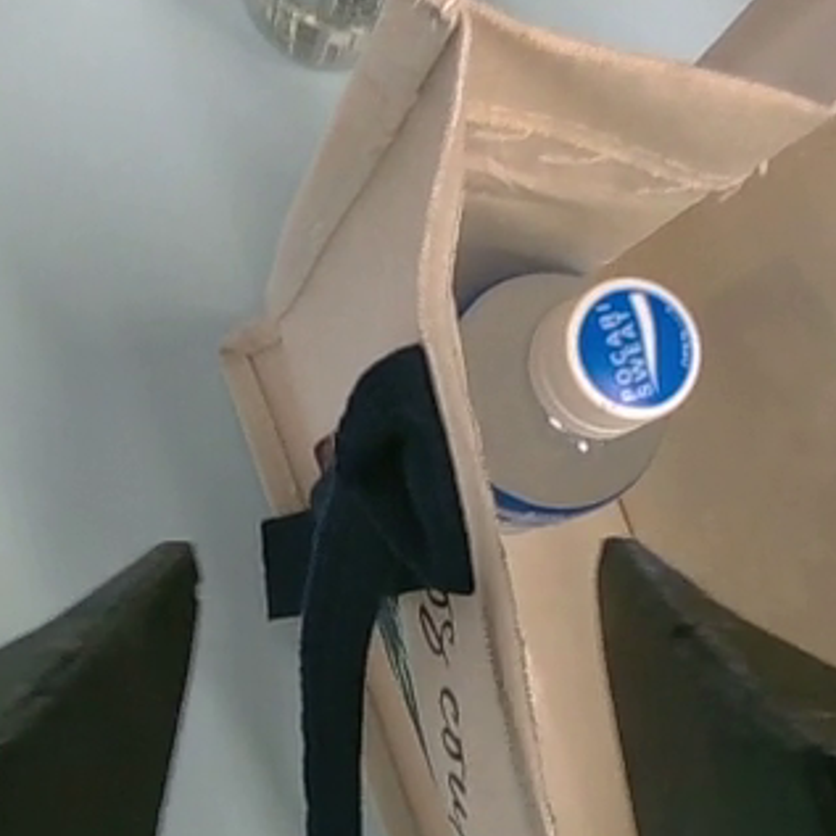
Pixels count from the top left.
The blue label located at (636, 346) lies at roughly 0.208 metres from the camera.
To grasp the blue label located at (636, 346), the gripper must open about 0.026 metres.
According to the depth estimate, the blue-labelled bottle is 0.205 metres from the camera.
